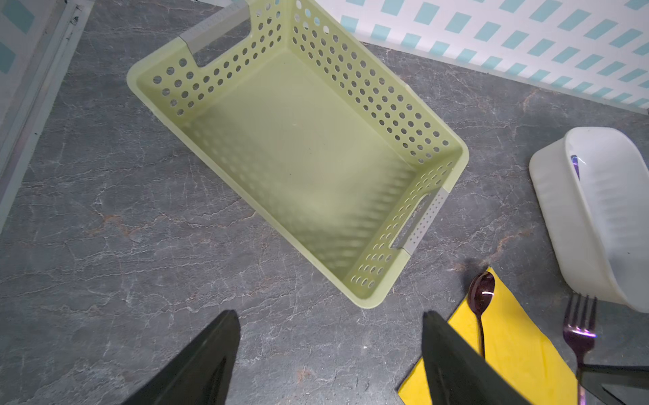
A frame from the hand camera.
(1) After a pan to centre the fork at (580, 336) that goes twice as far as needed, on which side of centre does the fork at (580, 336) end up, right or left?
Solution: left
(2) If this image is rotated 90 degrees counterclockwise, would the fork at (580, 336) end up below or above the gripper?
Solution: above
